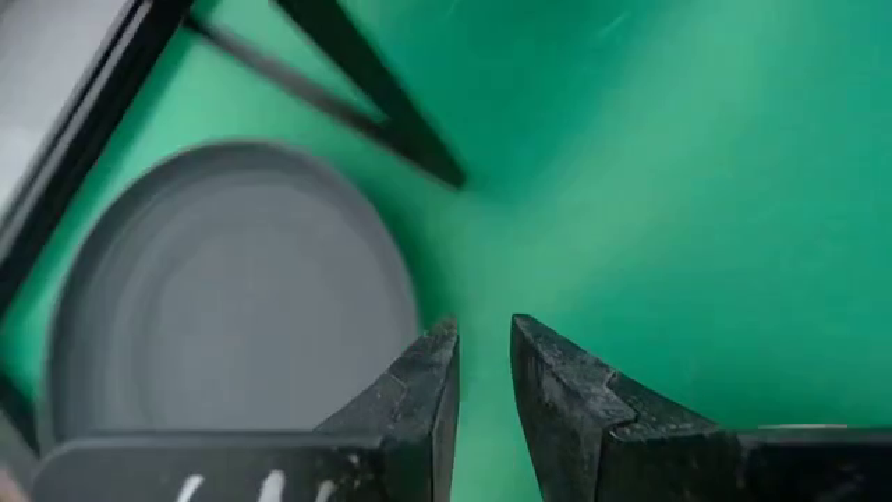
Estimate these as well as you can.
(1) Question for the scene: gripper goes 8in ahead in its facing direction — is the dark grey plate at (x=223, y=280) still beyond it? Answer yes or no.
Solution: no
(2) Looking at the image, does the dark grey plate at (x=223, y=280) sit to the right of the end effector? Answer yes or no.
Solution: no
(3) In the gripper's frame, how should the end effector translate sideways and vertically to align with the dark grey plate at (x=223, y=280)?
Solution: 5.2in to the left and 1.6in down
